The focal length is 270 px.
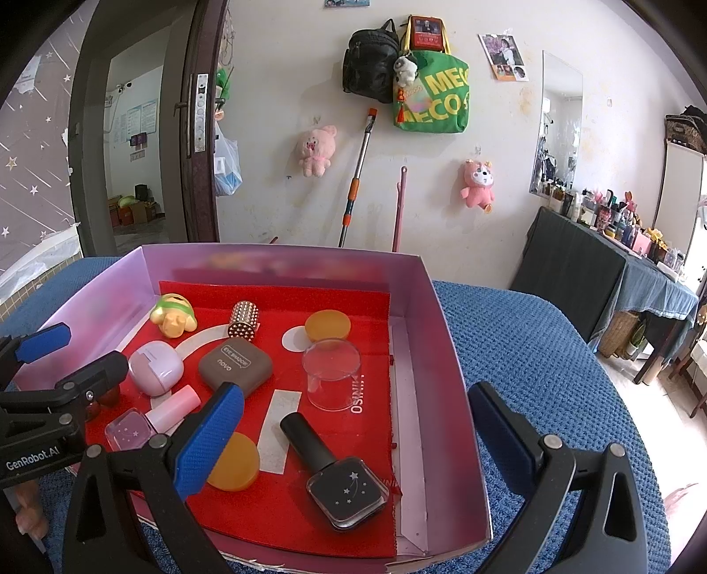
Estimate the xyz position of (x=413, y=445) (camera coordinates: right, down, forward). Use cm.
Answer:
(3.8, 8.8, 15.3)

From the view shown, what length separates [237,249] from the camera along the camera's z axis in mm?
238

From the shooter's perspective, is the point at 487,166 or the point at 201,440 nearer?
the point at 201,440

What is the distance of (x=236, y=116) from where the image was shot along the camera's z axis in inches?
39.81

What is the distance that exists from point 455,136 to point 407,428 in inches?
50.39

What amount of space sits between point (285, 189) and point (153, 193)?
136.00 inches

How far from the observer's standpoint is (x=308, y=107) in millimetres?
987

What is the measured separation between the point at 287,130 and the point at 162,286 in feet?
3.750

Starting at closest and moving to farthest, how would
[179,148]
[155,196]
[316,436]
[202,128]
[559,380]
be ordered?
[316,436]
[559,380]
[202,128]
[179,148]
[155,196]

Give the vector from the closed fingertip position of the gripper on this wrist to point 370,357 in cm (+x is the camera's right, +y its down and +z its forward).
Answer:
(1.2, 0.5, 8.5)

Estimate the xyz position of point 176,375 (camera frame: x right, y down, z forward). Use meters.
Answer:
(-0.134, 0.052, 0.167)

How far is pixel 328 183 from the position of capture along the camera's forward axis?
3.879 ft

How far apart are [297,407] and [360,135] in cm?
121.1

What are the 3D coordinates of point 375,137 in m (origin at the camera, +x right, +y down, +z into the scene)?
(0.097, -0.760, 1.043)

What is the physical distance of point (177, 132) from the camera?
0.969 metres

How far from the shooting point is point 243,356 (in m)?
0.187

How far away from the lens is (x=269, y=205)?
126.6 centimetres

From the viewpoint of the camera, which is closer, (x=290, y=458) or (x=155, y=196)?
(x=290, y=458)

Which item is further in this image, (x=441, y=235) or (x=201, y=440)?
(x=441, y=235)

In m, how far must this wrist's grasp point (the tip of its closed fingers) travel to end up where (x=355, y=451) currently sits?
0.056

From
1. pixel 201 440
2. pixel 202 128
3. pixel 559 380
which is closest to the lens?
pixel 201 440

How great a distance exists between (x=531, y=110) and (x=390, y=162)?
2.703 feet

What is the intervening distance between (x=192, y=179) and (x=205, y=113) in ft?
0.645

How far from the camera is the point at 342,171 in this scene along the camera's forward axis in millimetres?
1144

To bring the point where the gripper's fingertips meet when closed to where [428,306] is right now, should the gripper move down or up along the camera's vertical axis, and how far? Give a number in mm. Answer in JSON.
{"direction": "up", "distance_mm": 36}

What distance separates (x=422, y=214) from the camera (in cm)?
122.5

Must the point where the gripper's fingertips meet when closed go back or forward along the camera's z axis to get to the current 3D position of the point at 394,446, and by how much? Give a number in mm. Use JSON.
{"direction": "forward", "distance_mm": 23}
